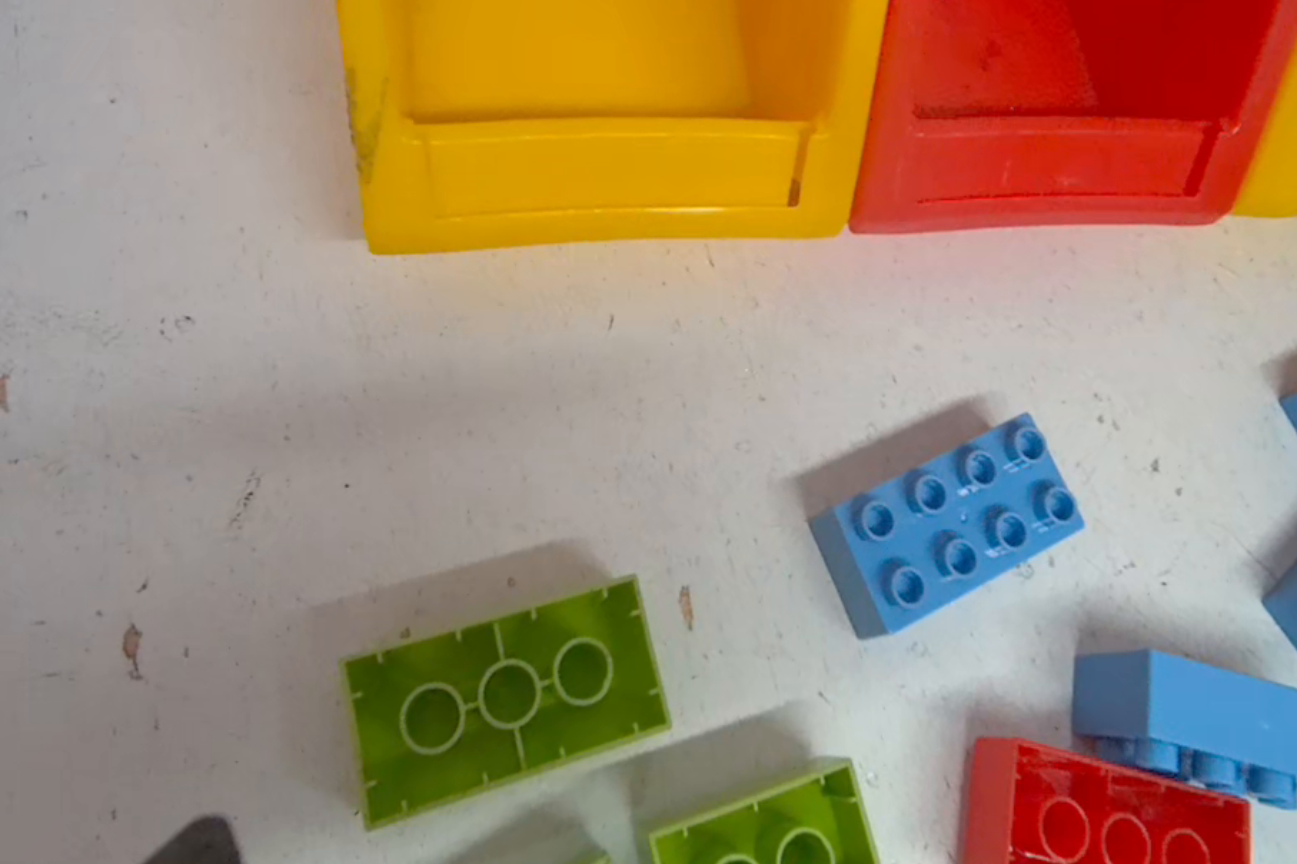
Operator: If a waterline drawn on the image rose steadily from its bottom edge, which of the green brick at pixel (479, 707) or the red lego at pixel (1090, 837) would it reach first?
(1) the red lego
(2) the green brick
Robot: 1
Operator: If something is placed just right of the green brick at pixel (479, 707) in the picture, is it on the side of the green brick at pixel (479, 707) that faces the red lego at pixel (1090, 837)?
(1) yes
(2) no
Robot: 1
